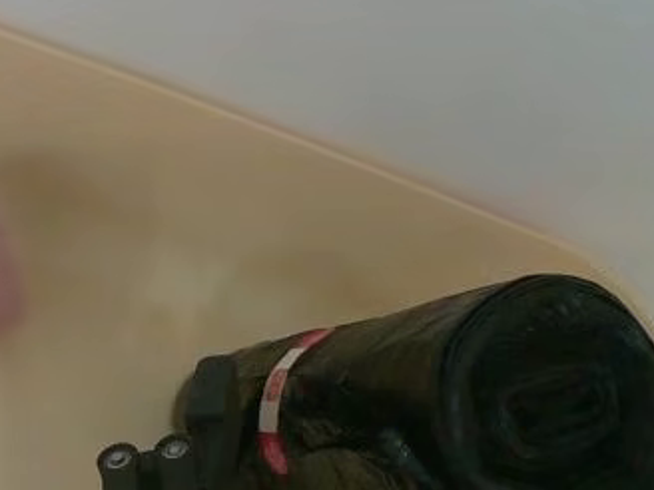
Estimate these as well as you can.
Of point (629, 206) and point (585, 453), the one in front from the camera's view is point (585, 453).
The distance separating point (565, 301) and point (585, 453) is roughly 0.019 m.
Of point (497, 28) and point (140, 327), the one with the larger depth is point (140, 327).
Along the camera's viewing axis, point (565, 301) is 0.099 m out.
